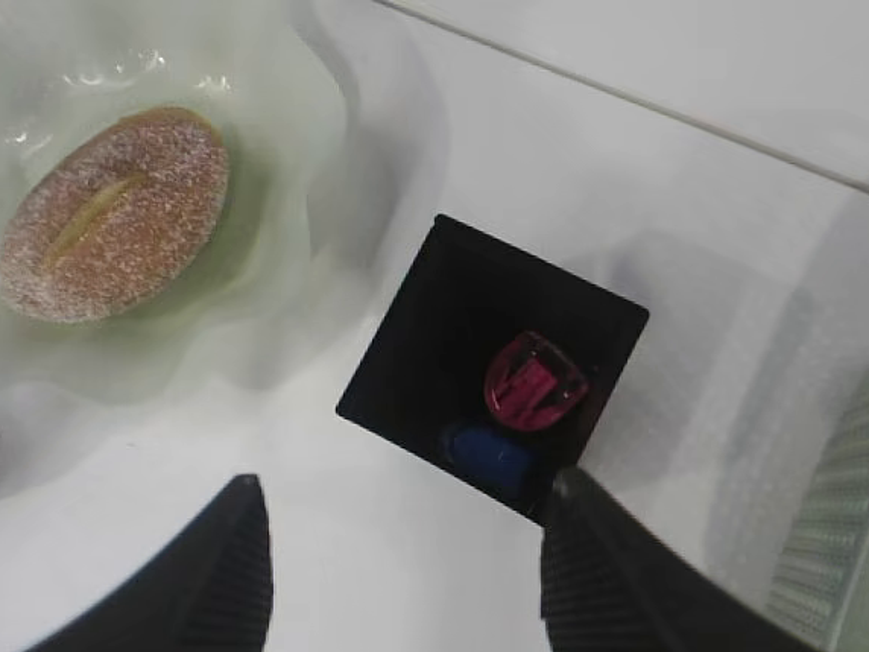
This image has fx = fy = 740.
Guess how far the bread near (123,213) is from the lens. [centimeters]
About 29.9 centimeters.
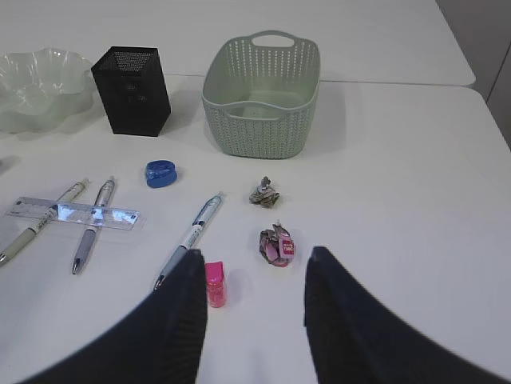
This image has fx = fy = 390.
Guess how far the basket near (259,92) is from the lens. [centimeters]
About 68.0 centimeters.
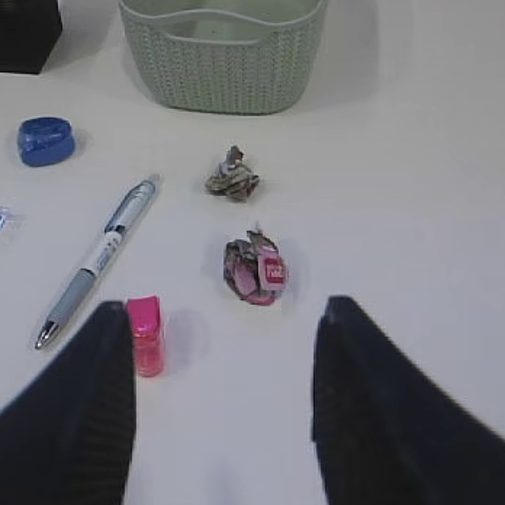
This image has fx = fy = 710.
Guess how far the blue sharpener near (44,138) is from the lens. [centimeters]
About 51.4 centimeters.
